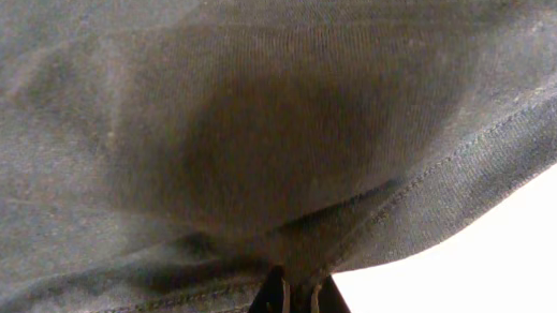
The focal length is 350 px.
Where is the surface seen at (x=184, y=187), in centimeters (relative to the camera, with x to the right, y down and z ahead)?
(-3.4, 1.1, 12.9)

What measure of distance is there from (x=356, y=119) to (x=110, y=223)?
0.099 metres

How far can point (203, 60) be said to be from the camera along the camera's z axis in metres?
0.123

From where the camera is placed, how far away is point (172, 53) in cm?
12.5

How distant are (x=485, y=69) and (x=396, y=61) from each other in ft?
0.092

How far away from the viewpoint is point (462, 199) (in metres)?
0.121

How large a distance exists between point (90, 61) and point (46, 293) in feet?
0.314

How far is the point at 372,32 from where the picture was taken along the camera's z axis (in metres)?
0.113

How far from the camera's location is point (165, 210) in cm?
13.0

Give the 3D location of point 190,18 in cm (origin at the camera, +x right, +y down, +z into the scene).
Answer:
(-3.0, -4.8, 12.4)

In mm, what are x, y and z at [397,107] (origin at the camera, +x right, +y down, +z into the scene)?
(39, -16, 113)

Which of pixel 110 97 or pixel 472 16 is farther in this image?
pixel 110 97

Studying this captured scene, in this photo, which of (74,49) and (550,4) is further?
(74,49)

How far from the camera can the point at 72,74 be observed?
0.128 m

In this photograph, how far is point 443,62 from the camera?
0.108 metres

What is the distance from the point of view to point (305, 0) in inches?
4.63

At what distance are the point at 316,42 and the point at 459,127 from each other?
0.056 meters

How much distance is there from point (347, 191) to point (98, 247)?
9.8 cm

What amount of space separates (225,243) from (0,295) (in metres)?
0.096

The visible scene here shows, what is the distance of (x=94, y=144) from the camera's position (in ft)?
0.425
